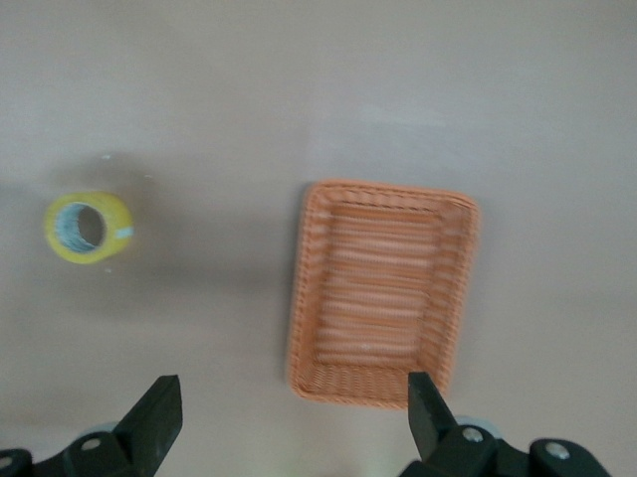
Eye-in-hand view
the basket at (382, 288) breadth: 24.2 cm
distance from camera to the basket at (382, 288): 61.0 cm
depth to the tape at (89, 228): 60.6 cm
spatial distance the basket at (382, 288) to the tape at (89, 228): 47.5 cm
